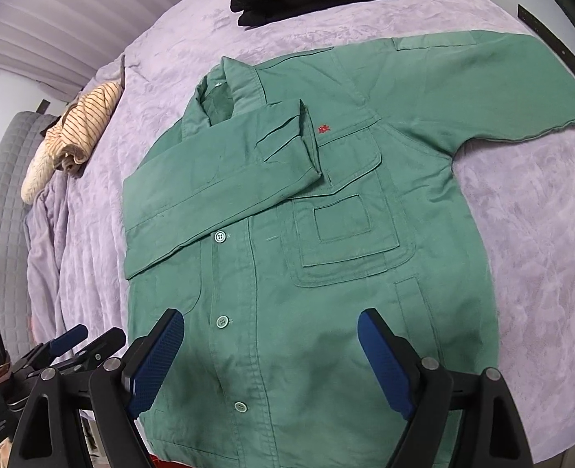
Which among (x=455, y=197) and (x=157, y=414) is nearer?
(x=455, y=197)

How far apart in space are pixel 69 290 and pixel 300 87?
2.675ft

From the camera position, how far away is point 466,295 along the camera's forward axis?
0.174 meters

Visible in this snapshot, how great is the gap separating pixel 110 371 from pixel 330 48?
0.412 m

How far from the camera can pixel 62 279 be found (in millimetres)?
575

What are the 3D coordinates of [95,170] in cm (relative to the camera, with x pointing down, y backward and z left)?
(-21.4, -60.7, 61.1)

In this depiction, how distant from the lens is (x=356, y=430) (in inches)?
6.90

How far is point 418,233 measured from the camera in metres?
0.212

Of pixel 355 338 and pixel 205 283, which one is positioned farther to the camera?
pixel 205 283

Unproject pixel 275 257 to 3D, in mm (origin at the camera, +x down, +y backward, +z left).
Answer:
(25, -272, 13)

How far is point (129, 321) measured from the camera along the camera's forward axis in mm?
355

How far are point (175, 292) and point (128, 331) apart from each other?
0.498 feet

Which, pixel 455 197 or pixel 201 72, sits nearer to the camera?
pixel 455 197

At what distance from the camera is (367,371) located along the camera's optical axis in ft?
0.627

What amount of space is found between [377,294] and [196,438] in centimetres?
30.6

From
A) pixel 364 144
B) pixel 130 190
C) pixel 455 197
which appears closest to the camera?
pixel 455 197

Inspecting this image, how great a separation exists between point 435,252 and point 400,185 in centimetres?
7.6

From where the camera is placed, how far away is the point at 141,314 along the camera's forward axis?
0.341 metres

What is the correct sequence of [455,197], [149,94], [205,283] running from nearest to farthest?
[455,197], [205,283], [149,94]

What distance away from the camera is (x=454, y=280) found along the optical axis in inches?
7.22

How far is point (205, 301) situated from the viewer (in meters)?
0.292

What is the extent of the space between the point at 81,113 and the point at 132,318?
787 mm

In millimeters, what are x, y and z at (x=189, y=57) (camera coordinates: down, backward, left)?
(-446, -474, 232)
